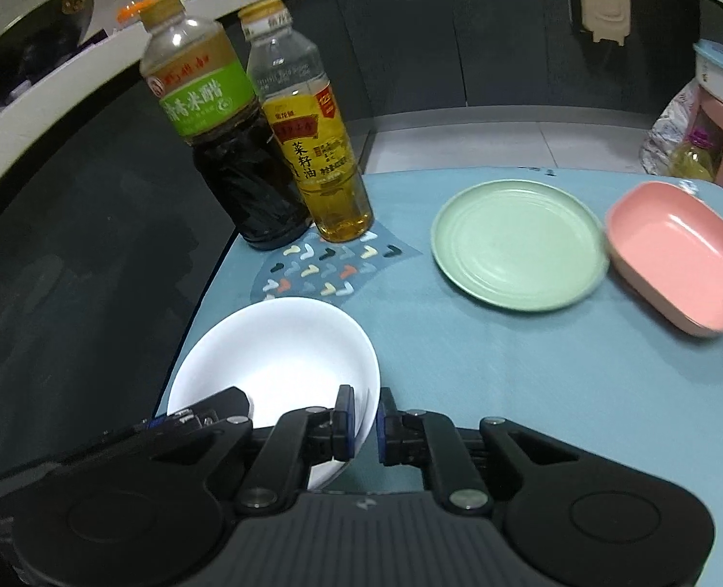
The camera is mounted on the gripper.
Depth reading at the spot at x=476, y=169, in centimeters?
33.4
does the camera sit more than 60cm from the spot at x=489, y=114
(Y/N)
Y
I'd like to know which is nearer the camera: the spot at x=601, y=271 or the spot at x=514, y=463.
spot at x=514, y=463
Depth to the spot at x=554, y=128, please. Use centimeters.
117.8
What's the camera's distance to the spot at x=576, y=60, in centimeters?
93.3
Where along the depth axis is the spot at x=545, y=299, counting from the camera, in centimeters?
22.3
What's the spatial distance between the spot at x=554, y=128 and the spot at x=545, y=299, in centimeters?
133.2
